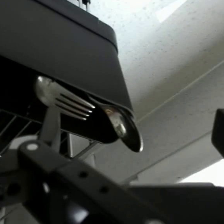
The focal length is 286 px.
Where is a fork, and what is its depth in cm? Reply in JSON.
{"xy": [68, 101], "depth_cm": 24.4}
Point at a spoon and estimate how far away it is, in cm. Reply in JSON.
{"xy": [123, 127], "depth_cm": 27.5}
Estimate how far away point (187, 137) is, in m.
0.498
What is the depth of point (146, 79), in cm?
51.8
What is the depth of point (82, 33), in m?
0.307
